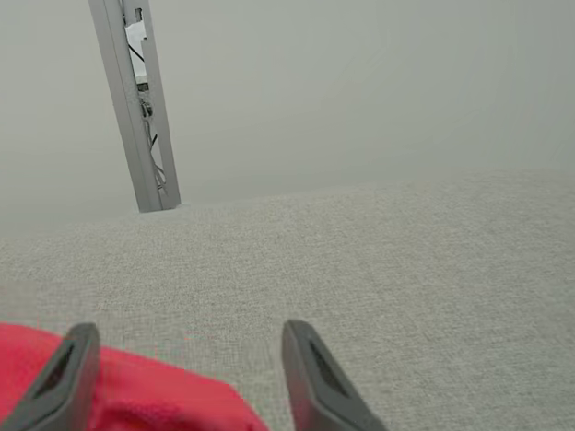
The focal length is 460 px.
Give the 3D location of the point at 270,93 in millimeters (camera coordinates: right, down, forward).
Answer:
(-27, -161, 649)

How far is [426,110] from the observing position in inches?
27.32

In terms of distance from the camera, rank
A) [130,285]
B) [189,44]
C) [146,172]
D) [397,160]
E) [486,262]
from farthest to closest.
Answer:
[397,160] → [146,172] → [189,44] → [486,262] → [130,285]

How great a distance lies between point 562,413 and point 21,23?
0.65 meters

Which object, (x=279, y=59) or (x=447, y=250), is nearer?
(x=447, y=250)

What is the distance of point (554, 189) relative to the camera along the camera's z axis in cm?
39.3

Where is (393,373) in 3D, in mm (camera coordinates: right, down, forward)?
(46, 69, 205)

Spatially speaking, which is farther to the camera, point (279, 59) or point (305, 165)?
point (305, 165)

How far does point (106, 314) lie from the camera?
9.37 inches

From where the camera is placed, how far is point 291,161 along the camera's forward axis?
693 millimetres

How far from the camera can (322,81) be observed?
65.4cm

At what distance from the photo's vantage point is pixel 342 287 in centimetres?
26.5

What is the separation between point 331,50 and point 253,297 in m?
0.47

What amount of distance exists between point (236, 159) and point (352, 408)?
0.62 m

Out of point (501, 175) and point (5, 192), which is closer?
point (501, 175)

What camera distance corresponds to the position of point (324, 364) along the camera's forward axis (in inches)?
3.65

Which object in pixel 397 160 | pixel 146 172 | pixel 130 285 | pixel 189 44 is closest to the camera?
pixel 130 285

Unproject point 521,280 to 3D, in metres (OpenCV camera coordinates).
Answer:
(0.124, 0.037, 0.274)

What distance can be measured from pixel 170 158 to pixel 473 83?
0.41 metres

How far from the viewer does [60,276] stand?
279 mm

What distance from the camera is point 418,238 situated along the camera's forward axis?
0.32 metres

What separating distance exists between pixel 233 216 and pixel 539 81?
51.9 cm

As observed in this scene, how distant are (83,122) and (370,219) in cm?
44.4
